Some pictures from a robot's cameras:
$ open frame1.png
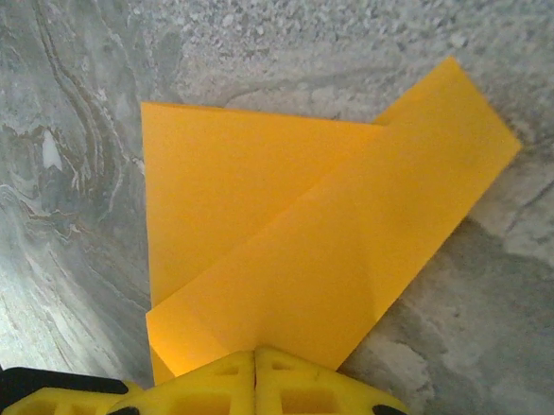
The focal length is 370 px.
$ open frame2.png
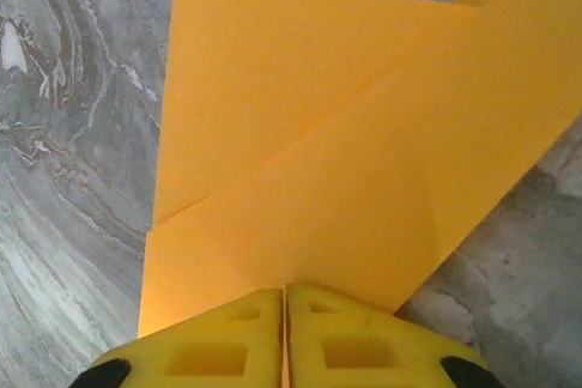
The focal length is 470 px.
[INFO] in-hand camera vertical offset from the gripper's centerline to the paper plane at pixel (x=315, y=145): up 36mm
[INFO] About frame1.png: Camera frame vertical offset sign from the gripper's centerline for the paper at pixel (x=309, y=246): up
